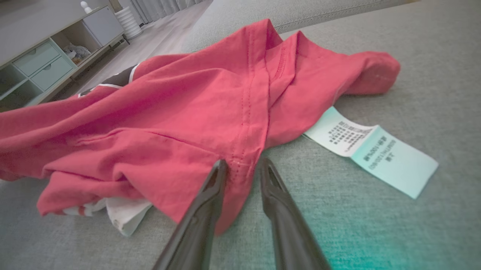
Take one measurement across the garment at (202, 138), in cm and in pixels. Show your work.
Real size ≈ 23.6 cm
Endpoints: (38, 199), (399, 66)
Size in the image = √((399 − 38)² + (199 − 66)²) = 385 px
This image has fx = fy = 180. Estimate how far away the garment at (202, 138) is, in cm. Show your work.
Distance = focal length × real size / size in the image = 180 × 23.6 / 385 = 11.0 cm
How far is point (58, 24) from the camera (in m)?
1.968
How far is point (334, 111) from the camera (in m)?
0.120
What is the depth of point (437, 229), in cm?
7.2
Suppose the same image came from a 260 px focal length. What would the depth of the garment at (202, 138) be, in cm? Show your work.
Distance = focal length × real size / size in the image = 260 × 23.6 / 385 = 15.9 cm
